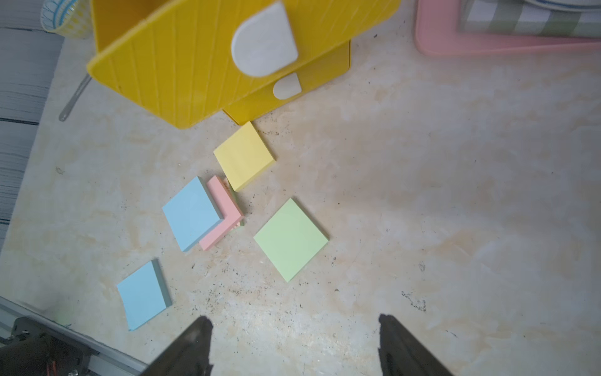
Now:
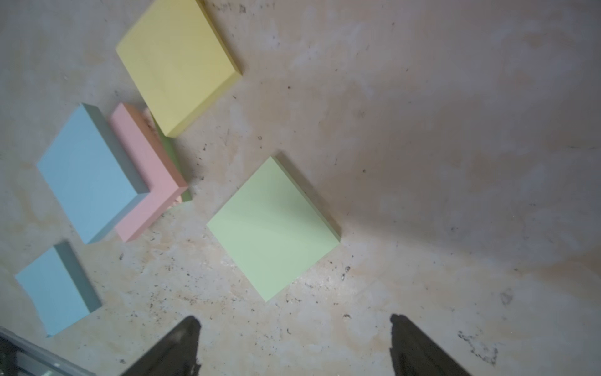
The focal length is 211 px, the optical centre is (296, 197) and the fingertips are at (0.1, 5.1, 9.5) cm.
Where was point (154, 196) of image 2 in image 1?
[226, 221]
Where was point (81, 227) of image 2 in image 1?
[181, 240]
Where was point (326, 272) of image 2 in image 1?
[322, 262]
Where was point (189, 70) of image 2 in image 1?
[250, 159]
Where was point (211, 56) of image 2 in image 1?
[262, 153]
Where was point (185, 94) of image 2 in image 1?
[247, 170]
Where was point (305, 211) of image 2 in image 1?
[309, 225]
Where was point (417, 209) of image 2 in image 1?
[368, 221]
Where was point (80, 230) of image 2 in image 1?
[180, 242]
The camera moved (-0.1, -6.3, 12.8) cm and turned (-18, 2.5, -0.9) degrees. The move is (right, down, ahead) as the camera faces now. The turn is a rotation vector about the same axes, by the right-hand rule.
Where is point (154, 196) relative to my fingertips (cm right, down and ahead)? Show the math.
In image 1: (226, 221)
Lens distortion: small
Corrected for the turn = (226, 221) rotated by (18, -2.5, 0.9) degrees = (215, 153)
Disparity in x = 215 − 154 = 61 px
Pixels from centre = 215 − 296 = -81 px
Depth = (focal length × move right − pixels from centre × move ahead) ÷ disparity = (211 × (-0.1) − (-81) × 12.8) ÷ 61 = (-21.1 − (-1036.8)) ÷ 61 = 1015.7 ÷ 61 = 16.7 cm
Right of the camera = (x − centre x) × depth ÷ focal length = (154 − 296) × 16.7 ÷ 211 = -11.2 cm
Down from the camera = (y − centre y) × depth ÷ focal length = (196 − 197) × 16.7 ÷ 211 = -0.1 cm
Offset = (right, down, depth) − fingertips = (-11.2, -0.1, 16.7) − (0.1, 5.1, 9.5) = (-11.3, -5.2, 7.2) cm
Would the fingertips close on that exact spot? no
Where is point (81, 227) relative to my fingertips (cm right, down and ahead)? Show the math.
In image 1: (181, 240)
Lens distortion: small
Corrected for the turn = (181, 240) rotated by (18, -2.5, 0.9) degrees = (170, 171)
Disparity in x = 170 − 81 = 89 px
Pixels from centre = 170 − 296 = -126 px
Depth = (focal length × move right − pixels from centre × move ahead) ÷ disparity = (211 × (-0.1) − (-126) × 12.8) ÷ 89 = (-21.1 − (-1612.8)) ÷ 89 = 1591.7 ÷ 89 = 17.9 cm
Right of the camera ≈ -18.3 cm
Down from the camera ≈ 2.3 cm
Offset = (right, down, depth) − fingertips = (-18.3, 2.3, 17.9) − (0.1, 5.1, 9.5) = (-18.4, -2.8, 8.4) cm
Would the fingertips close on that exact spot? no
